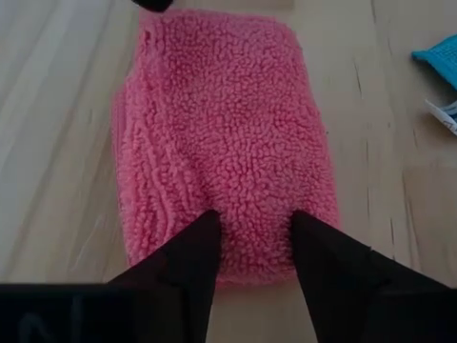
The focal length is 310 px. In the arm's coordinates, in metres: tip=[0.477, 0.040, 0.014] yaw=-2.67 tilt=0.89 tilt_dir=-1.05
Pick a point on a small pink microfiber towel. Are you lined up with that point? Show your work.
Small pink microfiber towel: pixel (221, 146)
Where the gripper would land if lowered vertically: (261, 228)
Error right in the image ≈ -0.013 m
Error up in the image ≈ 0.025 m
Image right, in the arm's axes = (cos(yaw), sin(yaw)) = (cos(-2.67), sin(-2.67)) = (-0.891, -0.454)
Image up, in the arm's axes = (-sin(yaw), cos(yaw)) = (0.454, -0.891)
Move = error right × image right + error up × image up = -0.013 × (-0.891, -0.454) + 0.025 × (0.454, -0.891) = (0.023, -0.016) m
Target = tip + move = (0.477, 0.040) + (0.023, -0.016) = (0.500, 0.024) m
Distance to move = √(0.023² + (-0.016)²) = 0.028 m
Lined up (within 0.02 m)? 0.028 ≥ 0.02, so no
